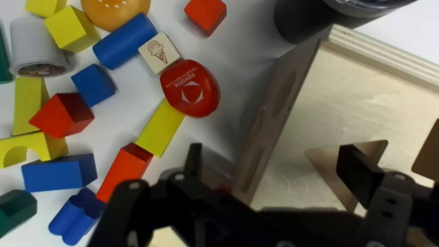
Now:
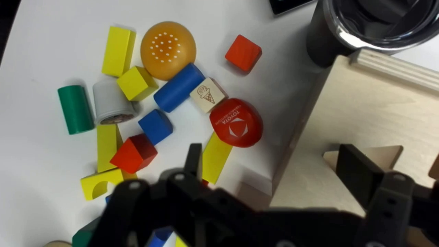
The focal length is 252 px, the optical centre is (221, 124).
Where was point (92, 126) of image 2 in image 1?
[8, 75]
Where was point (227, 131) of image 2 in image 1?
[179, 96]
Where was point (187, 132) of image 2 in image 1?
[131, 95]
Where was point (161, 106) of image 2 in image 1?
[102, 60]
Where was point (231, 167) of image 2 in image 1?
[181, 139]
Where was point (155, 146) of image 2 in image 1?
[92, 108]
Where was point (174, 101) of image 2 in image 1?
[118, 56]
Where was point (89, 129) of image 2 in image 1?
[4, 80]
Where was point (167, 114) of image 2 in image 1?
[109, 71]
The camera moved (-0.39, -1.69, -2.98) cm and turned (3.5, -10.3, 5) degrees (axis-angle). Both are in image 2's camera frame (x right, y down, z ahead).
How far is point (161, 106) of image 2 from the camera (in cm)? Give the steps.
In image 1: (102, 60)
Lens distortion: small
Corrected for the turn = (102, 60) rotated by (-3.5, 10.3, -5) degrees = (151, 88)
Disparity in y = 88 − 106 = -18 px
Pixels from centre = 88 − 124 = -36 px
Depth = (focal length × move down − pixels from centre × move ahead) / disparity = (252 × (-1.69) − (-36) × (-2.98)) / (-18) = (-425.88 − 107.28) / (-18) = -533.16 / (-18) = 29.6 cm
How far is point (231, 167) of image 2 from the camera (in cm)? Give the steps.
In image 1: (181, 139)
Lens distortion: small
Corrected for the turn = (181, 139) rotated by (-3.5, 10.3, -5) degrees = (229, 156)
Disparity in y = 156 − 167 = -11 px
Pixels from centre = 156 − 124 = 32 px
Depth = (focal length × move down − pixels from centre × move ahead) / disparity = (252 × (-1.69) − 32 × (-2.98)) / (-11) = (-425.88 − (-95.36)) / (-11) = -330.52 / (-11) = 30.0 cm
